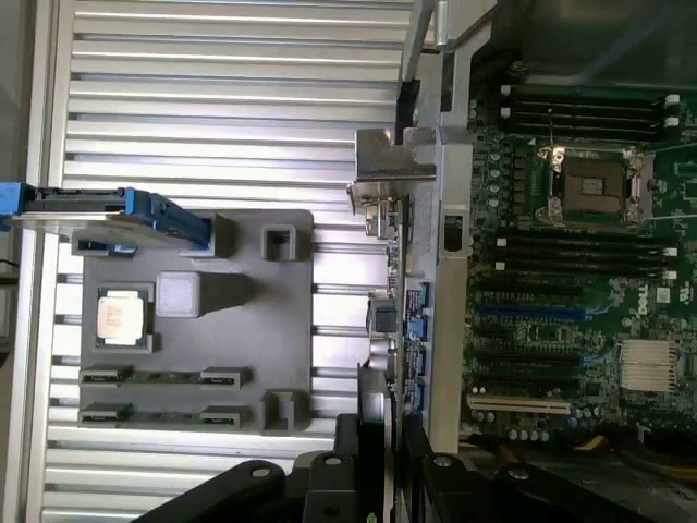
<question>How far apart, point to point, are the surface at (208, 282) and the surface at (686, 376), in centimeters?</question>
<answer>41.6</answer>
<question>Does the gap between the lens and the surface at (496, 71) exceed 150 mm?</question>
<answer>Yes.</answer>
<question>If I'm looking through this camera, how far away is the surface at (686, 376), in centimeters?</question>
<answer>37.9</answer>
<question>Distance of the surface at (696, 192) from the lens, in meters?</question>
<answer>0.385</answer>
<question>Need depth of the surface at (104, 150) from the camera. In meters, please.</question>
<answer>0.420</answer>
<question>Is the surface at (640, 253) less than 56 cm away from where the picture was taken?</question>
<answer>Yes.</answer>
